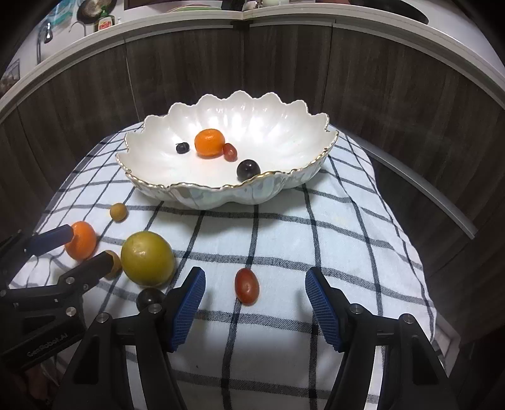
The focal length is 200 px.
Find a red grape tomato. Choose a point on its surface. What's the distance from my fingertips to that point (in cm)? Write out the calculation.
Where the fingertips would meet: pixel (257, 270), depth ≈ 12.9 cm
Red grape tomato: pixel (247, 286), depth ≈ 14.0 cm
Ahead = object depth − fingertip depth = 14.0 − 12.9 = 1.1 cm
Right of the fingertips ≈ -0.7 cm
Down from the fingertips ≈ 1.6 cm
Distance = √(ahead² + right² + down²) = √(1.1² + (-0.7)² + 1.6²) = 2.1 cm
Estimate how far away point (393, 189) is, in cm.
44.8
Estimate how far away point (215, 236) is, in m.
0.190
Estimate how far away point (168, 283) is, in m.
0.153
